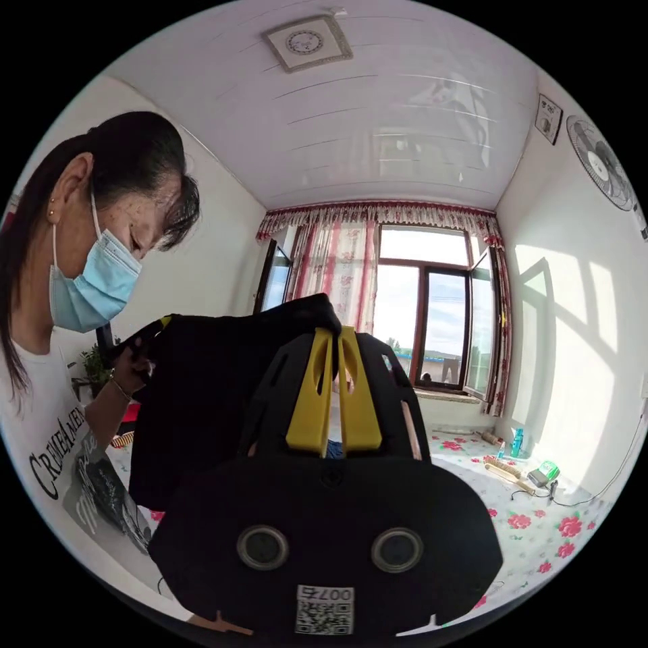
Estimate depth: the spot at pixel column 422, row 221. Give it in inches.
Maybe 74.5 inches.
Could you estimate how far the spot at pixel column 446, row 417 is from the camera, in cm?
Looks like 168.0 centimetres.
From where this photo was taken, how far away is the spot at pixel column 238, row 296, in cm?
I'd estimate 238.0 centimetres.
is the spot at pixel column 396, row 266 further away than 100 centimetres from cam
Yes
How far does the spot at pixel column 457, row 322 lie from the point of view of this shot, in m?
The camera is 1.845 metres from the spot at pixel column 457, row 322.
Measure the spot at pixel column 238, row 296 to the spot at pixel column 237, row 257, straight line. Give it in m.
Roughly 0.522 metres in a straight line.
